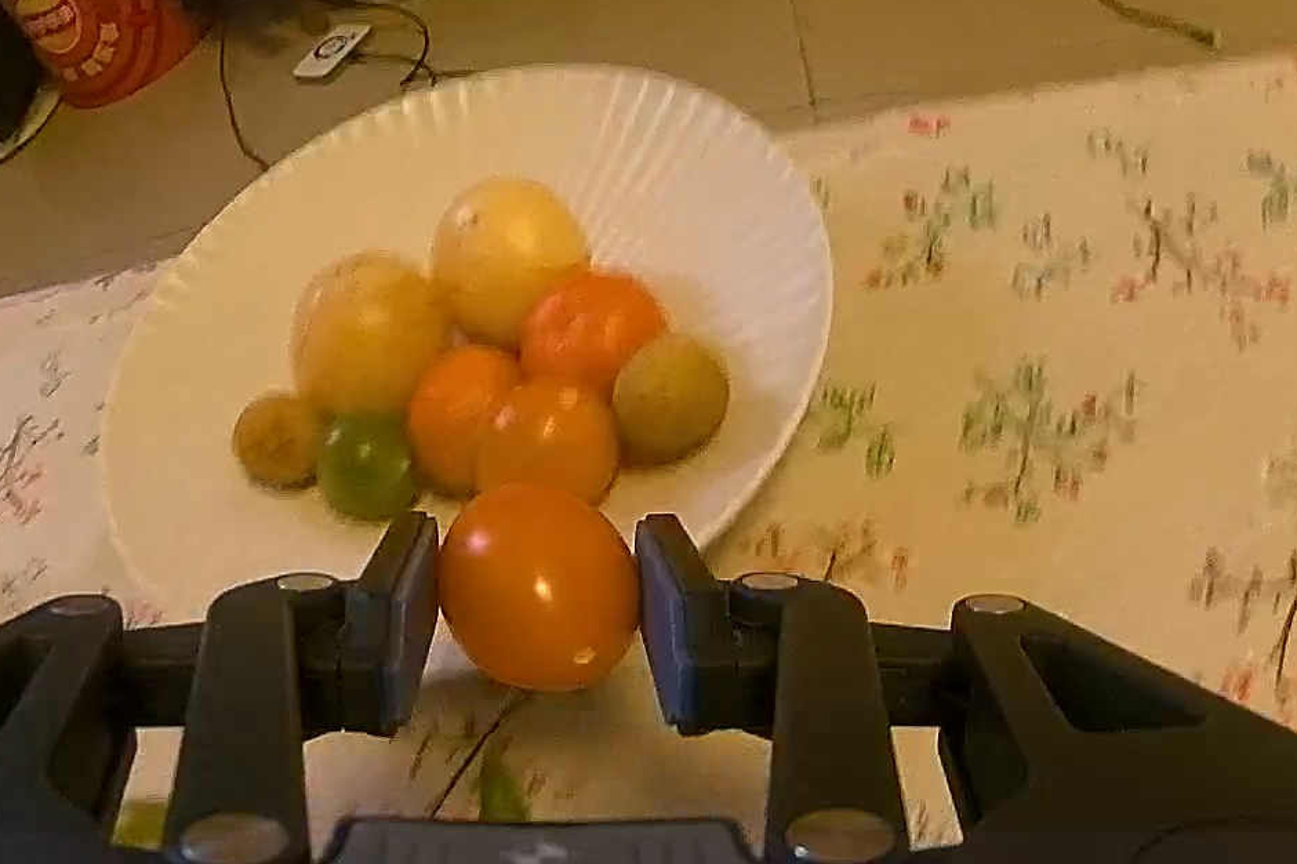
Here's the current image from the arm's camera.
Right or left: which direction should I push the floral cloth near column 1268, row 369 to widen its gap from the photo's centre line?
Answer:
right
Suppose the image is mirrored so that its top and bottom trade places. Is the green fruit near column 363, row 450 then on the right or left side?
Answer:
left
